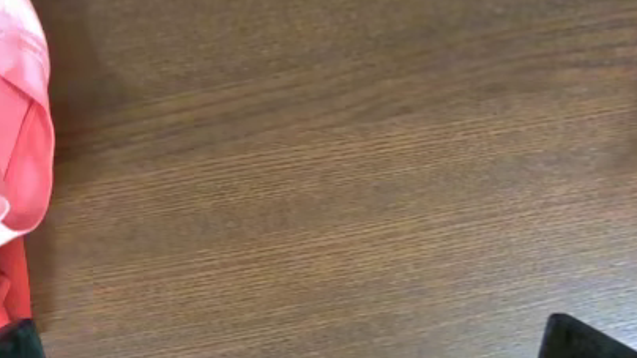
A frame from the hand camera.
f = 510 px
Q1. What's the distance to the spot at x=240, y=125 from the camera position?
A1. 0.269 m

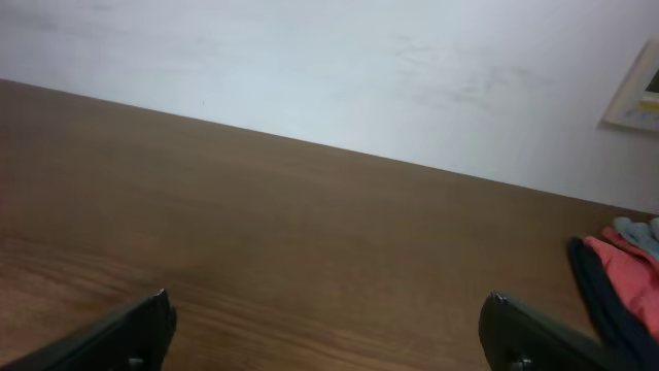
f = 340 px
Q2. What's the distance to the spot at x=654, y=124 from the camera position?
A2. 0.510 m

